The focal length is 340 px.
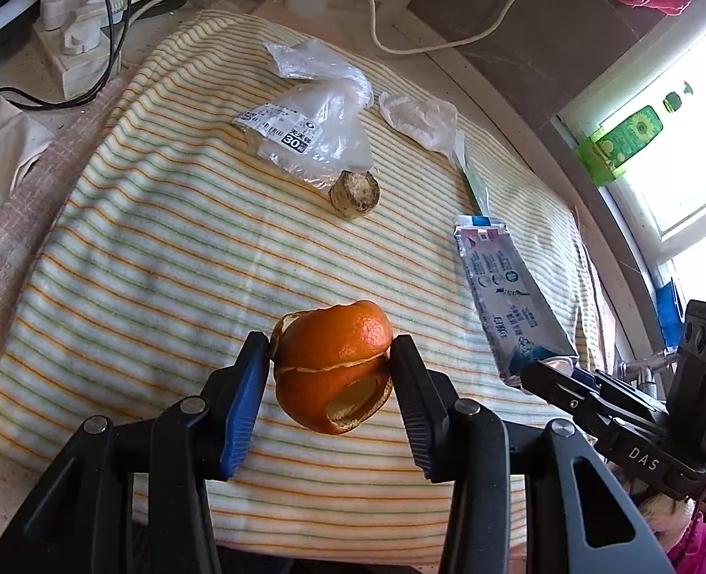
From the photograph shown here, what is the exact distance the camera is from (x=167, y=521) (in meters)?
0.040

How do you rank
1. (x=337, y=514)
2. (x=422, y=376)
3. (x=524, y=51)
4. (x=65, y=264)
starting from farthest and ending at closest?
(x=524, y=51) > (x=337, y=514) > (x=65, y=264) > (x=422, y=376)

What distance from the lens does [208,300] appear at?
164 millimetres

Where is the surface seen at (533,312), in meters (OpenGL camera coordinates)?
(0.128, -0.020, -0.212)

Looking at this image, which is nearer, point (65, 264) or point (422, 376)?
point (422, 376)

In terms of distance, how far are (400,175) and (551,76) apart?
390 millimetres

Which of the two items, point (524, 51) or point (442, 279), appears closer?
point (442, 279)

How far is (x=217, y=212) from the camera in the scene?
0.594 feet

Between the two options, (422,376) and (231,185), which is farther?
(231,185)

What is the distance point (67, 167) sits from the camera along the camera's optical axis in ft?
0.461

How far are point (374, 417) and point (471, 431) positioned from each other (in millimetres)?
129

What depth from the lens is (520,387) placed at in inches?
7.53

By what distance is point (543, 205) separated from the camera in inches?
15.75

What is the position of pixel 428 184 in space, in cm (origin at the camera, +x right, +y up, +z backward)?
(7.1, 9.2, -29.3)

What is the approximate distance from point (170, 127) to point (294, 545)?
0.882 feet

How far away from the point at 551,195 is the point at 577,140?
0.647 feet

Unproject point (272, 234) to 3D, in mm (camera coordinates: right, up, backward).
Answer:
(-48, 31, -196)

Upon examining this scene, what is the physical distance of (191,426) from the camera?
0.215ft

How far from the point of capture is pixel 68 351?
4.38 inches

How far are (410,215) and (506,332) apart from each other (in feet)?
0.388

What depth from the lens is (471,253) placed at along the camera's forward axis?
10.09 inches

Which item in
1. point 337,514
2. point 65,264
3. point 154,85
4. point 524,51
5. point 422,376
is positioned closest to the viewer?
point 422,376

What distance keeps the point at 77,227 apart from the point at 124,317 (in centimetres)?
5.5
